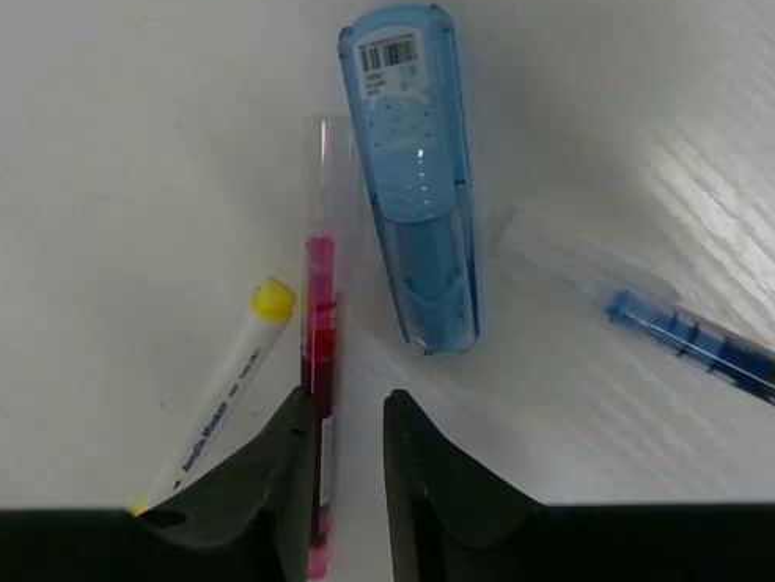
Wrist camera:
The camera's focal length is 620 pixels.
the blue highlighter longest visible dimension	8 cm.
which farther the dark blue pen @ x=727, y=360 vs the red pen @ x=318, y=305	The red pen.
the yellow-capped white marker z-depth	19 cm.
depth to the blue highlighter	15 cm.
